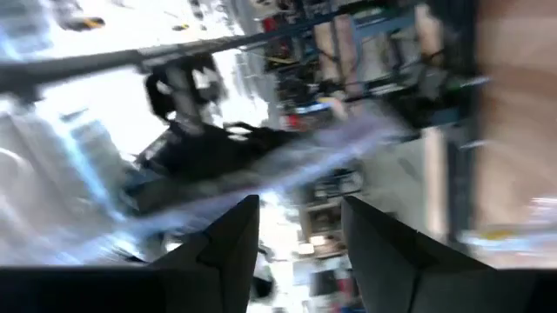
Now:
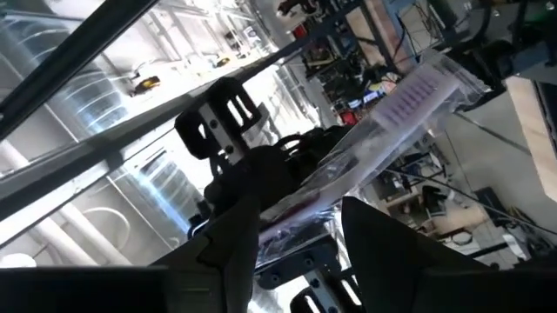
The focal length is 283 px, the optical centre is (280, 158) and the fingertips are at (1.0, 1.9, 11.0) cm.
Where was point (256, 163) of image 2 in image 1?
[211, 141]
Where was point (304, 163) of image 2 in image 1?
[250, 150]
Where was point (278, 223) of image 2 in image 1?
[216, 197]
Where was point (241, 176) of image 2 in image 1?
[194, 148]
